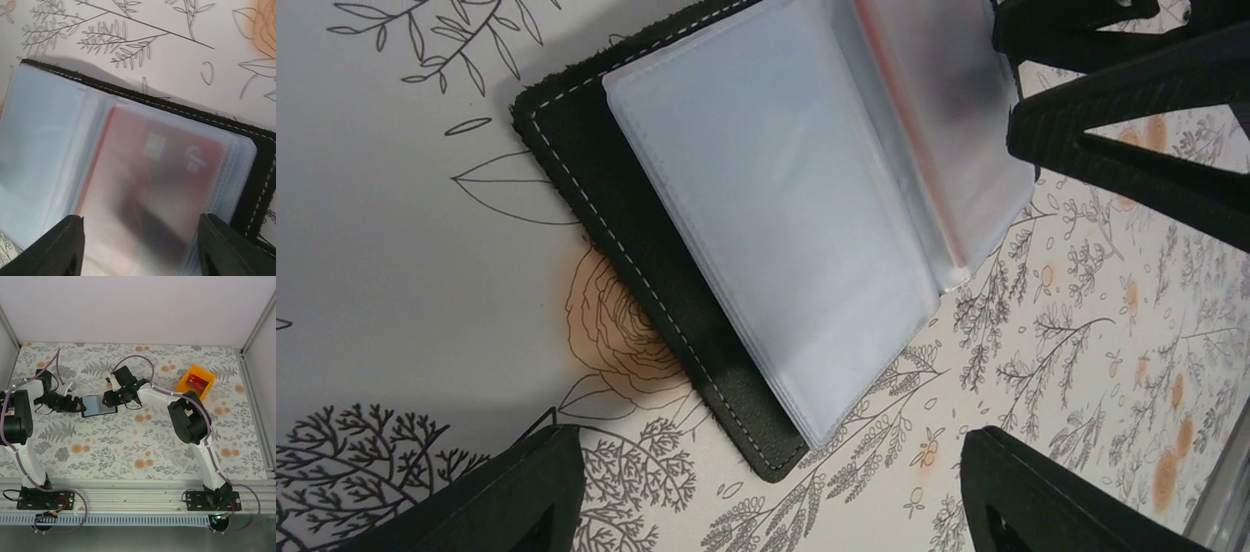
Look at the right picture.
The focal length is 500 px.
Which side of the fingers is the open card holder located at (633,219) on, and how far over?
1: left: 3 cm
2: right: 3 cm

1

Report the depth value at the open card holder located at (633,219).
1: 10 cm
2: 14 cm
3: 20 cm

1

